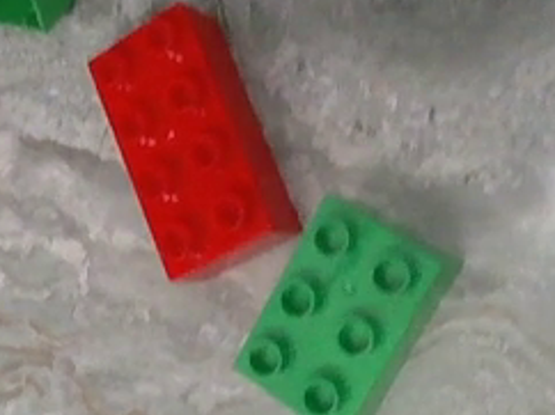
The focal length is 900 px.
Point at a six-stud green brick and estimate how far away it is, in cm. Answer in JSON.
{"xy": [356, 299], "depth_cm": 20.2}
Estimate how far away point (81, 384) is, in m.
0.258
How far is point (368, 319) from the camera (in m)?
0.198
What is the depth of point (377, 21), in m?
0.221
